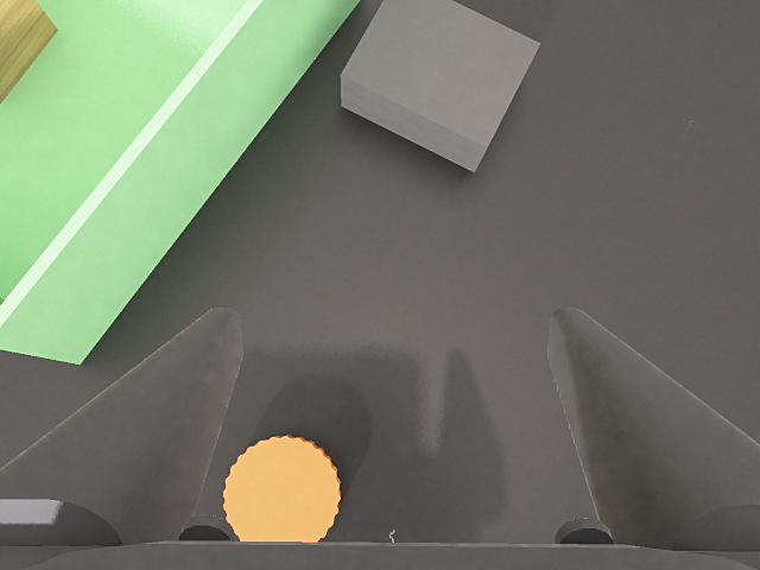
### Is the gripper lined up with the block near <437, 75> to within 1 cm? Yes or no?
No

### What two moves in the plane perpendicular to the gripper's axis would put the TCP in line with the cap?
The offset is 3.4 cm left and 9.0 cm down.

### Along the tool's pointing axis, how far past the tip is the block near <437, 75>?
13.1 cm from the fingertips.

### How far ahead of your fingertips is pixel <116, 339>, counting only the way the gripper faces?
9.1 cm along the approach axis.

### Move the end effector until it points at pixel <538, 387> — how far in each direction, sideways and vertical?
5.0 cm right and 7.4 cm down should do it.

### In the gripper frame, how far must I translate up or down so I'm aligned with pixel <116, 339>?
5.7 cm down.

